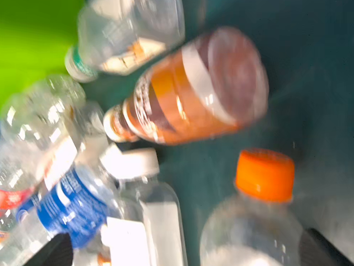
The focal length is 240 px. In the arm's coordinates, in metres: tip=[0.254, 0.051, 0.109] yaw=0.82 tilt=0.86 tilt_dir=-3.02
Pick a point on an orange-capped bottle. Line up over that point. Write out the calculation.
Orange-capped bottle: at (252, 244)
Spot straight below the gripper: (231, 209)
Error right in the image ≈ 0.014 m
Error up in the image ≈ -0.010 m
Image right, in the arm's axes = (cos(yaw), sin(yaw)) = (cos(0.82), sin(0.82)) = (0.682, 0.731)
Image up, in the arm's axes = (-sin(yaw), cos(yaw)) = (-0.731, 0.682)
Move = error right · image right + error up · image up = 0.014 · (0.682, 0.731) + (-0.010) · (-0.731, 0.682) = (0.017, 0.003) m
Goal = tip + move = (0.254, 0.051) + (0.017, 0.003) = (0.271, 0.054) m
Length of the move = √(0.017² + 0.003²) = 0.017 m
Lined up to begin with (within 0.02 m)? 0.017 < 0.02, so yes
